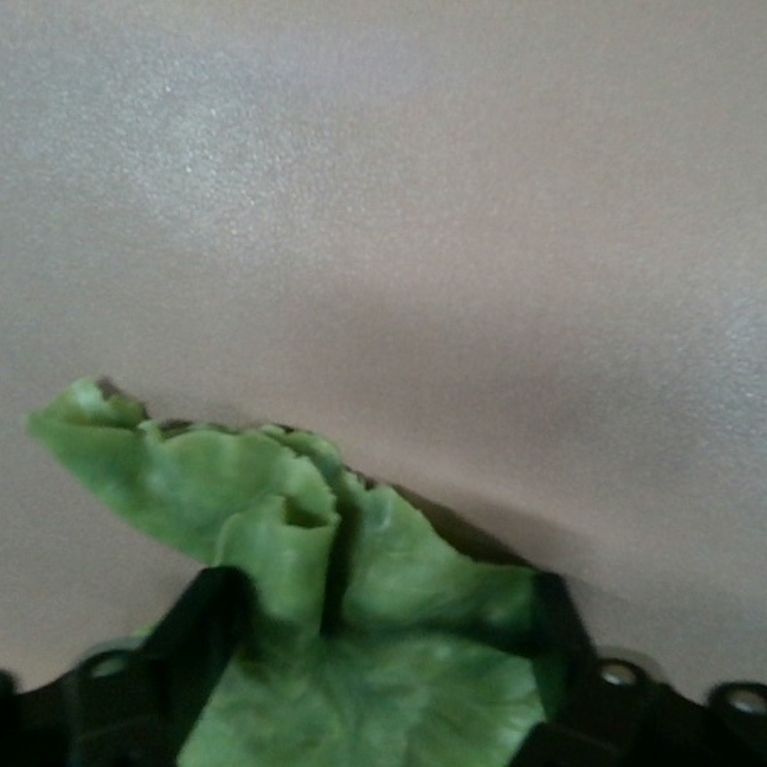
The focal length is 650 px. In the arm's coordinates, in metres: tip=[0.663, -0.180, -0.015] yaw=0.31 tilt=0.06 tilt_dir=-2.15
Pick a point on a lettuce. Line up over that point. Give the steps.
Lettuce: pixel (317, 608)
Where the gripper would land: (379, 617)
Offset right in the picture ≈ -0.011 m
Offset up in the picture ≈ 0.015 m
Picture right, in the arm's axes = (cos(yaw), sin(yaw)) = (cos(0.31), sin(0.31)) = (0.952, 0.305)
Picture up, in the arm's axes = (-sin(yaw), cos(yaw)) = (-0.305, 0.952)
Move = offset right · picture right + offset up · picture up = -0.011 · (0.952, 0.305) + 0.015 · (-0.305, 0.952) = (-0.015, 0.011) m
Goal = tip + move = (0.663, -0.180) + (-0.015, 0.011) = (0.648, -0.169) m
Distance to move = √((-0.015)² + 0.011²) = 0.019 m
Lined up before moving (within 0.02 m)? 0.019 < 0.02, so yes
